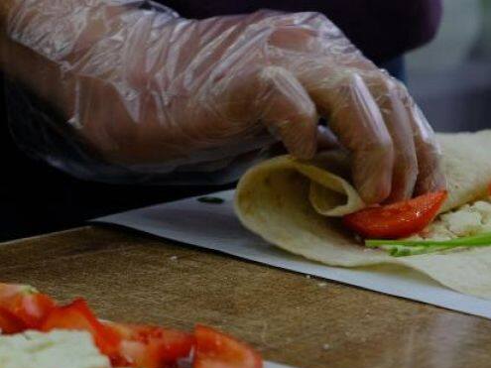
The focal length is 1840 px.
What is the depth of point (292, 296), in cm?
84.7
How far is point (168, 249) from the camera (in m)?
0.93
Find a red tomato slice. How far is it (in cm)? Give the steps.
Position in the image: (396, 217)
Edges: (350, 229), (445, 199)
Apparent size = √((445 − 350)² + (229 − 199)²) = 100 px
Real size ≈ 5.0 cm
Distance from the camera = focal length × real size / apparent size = 1840 × 5.0 / 100 = 92.0 cm
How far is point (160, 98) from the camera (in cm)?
93.8
